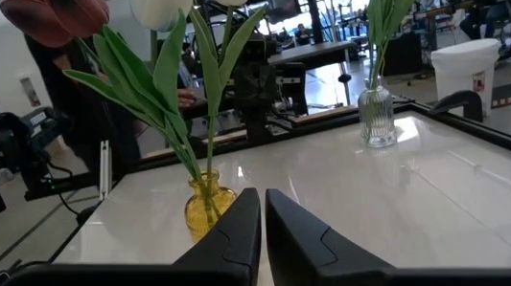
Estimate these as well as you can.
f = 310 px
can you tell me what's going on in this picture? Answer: a robot gripper is over a shiny white table with tulips in a small glass vase, another clear vase further back, and a busy workspace behind.
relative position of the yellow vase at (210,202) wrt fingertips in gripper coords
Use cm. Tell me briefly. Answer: 3.5cm left, 11.1cm down and 18.7cm forward in the gripper frame.
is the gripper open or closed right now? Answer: closed
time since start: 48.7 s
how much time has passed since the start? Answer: 48.7 seconds have passed since the start.
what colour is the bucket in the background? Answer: white
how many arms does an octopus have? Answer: an octopus has eight arms.
